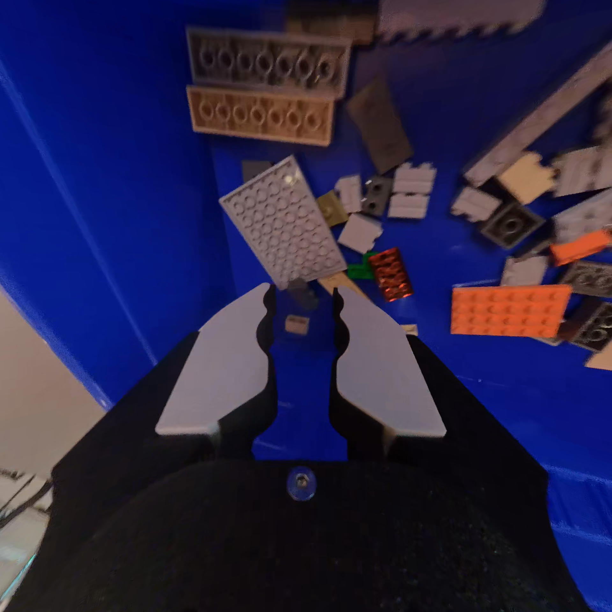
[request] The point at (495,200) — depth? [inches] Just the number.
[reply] 4.3
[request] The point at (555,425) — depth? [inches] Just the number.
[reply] 6.2
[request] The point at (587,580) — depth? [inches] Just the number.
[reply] 4.3
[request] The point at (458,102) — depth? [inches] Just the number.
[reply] 3.9
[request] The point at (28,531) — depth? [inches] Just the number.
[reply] 154.7
